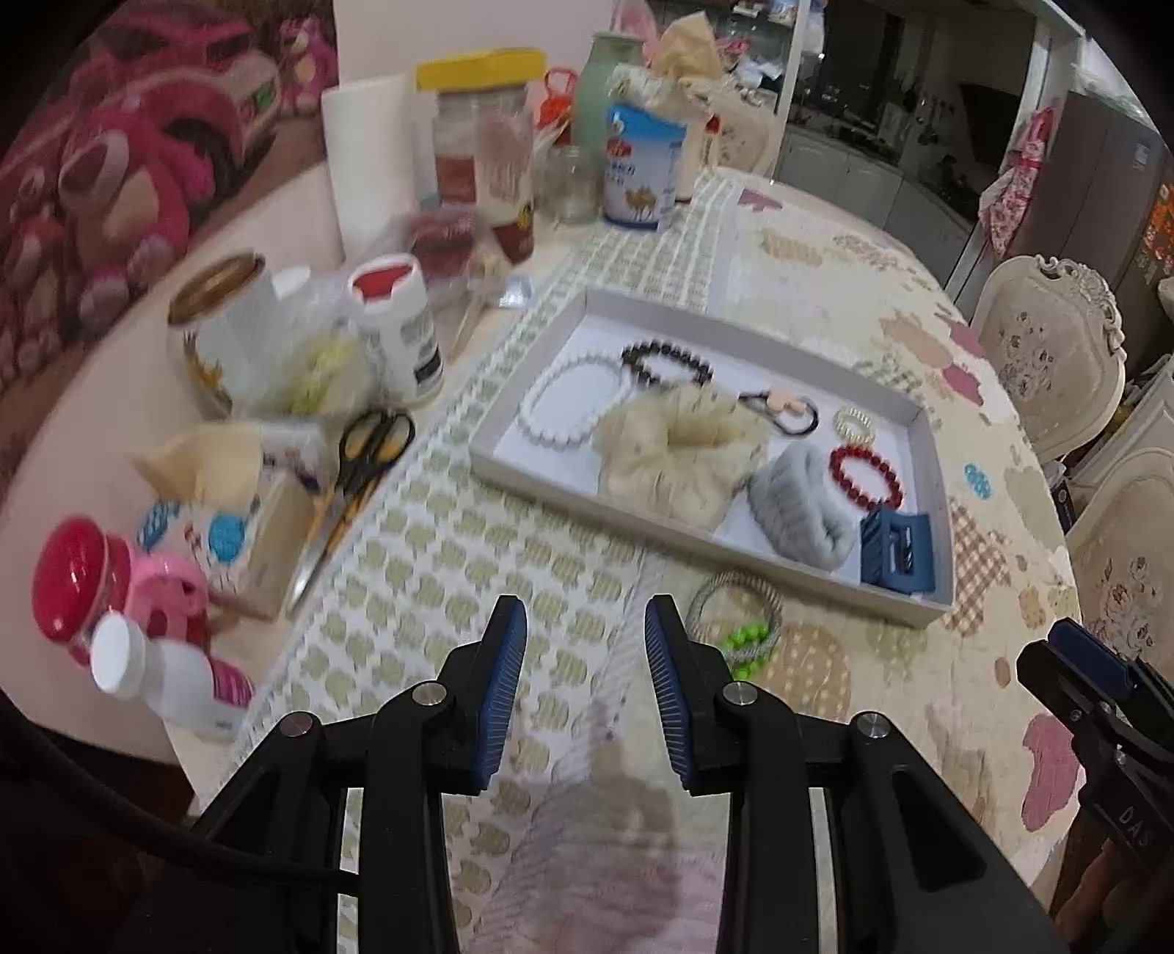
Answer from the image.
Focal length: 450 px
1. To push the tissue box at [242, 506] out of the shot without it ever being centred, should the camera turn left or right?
right
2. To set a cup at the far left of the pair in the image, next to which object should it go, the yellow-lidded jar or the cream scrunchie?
the yellow-lidded jar
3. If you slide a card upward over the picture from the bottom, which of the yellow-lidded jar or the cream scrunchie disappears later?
the yellow-lidded jar
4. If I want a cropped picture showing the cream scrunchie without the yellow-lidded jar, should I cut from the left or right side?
left
